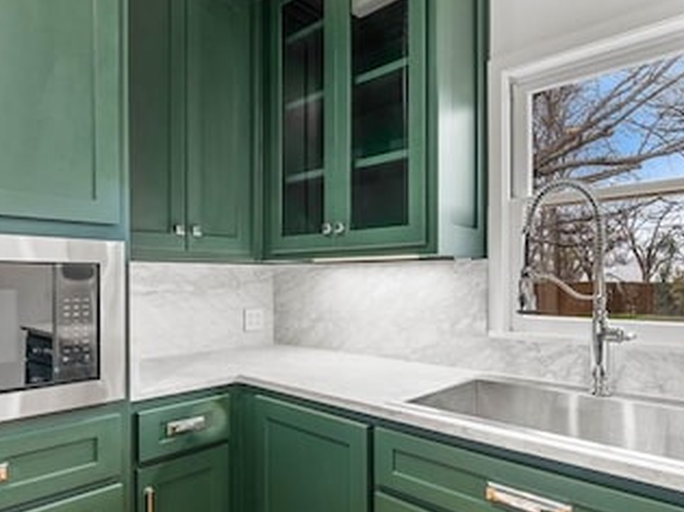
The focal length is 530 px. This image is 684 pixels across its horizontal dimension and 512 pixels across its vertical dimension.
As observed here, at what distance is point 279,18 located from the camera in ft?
7.50

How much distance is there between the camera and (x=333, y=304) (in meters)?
2.49

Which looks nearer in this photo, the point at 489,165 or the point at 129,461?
the point at 129,461

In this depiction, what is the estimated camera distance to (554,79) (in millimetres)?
1836

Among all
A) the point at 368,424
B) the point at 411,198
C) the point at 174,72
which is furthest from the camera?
the point at 174,72

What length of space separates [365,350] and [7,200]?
1457 millimetres

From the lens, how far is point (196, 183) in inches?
84.4

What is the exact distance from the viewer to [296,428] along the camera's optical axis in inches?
66.3

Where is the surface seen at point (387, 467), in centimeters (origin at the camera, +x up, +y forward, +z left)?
(-59, 142, -13)

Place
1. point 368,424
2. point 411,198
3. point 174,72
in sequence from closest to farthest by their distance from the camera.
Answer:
point 368,424, point 411,198, point 174,72

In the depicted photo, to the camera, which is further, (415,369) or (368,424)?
(415,369)

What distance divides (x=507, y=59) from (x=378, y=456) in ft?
4.69

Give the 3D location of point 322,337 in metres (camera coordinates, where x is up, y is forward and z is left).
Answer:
(-0.40, 2.52, 0.09)

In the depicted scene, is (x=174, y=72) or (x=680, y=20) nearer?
(x=680, y=20)

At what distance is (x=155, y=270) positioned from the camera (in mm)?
2361

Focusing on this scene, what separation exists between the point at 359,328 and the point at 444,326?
45cm

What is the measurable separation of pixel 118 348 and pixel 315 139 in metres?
1.06

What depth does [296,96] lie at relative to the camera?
2213 millimetres

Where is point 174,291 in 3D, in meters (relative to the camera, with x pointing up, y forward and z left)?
(-0.17, 2.42, 0.75)

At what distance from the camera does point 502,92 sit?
75.6 inches

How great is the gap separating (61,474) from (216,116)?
4.67ft

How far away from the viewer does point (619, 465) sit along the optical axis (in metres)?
0.99

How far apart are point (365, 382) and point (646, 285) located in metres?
0.95
